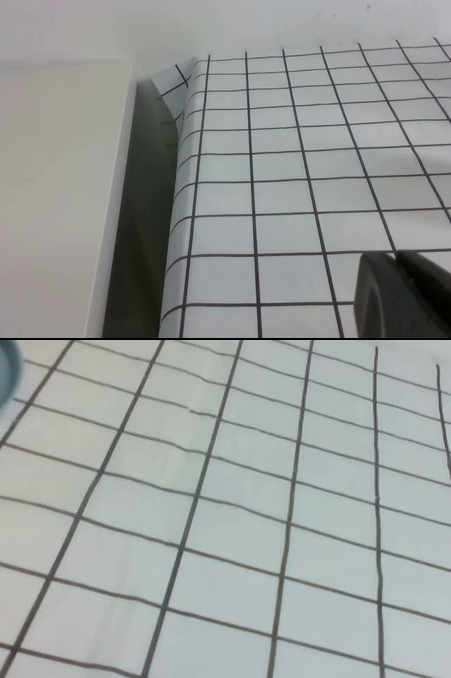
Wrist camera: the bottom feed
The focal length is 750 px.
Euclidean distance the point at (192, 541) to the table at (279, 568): 43 millimeters
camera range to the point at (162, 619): 312 millimeters
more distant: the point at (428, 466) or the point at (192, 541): the point at (428, 466)
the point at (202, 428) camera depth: 420 millimeters
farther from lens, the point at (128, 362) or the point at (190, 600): the point at (128, 362)
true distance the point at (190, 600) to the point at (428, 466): 197 millimeters
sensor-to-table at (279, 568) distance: 351 millimeters
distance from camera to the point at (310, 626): 328 millimeters
